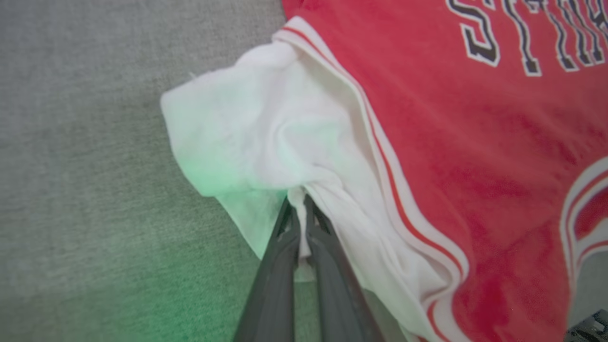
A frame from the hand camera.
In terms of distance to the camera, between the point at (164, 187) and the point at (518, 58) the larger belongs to the point at (518, 58).
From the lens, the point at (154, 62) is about 9.7 centimeters away.
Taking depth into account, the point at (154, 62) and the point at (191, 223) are 6.9 centimeters apart.
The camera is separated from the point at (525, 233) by 11.7 centimeters.
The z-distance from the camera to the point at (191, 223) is 9.0 centimeters.
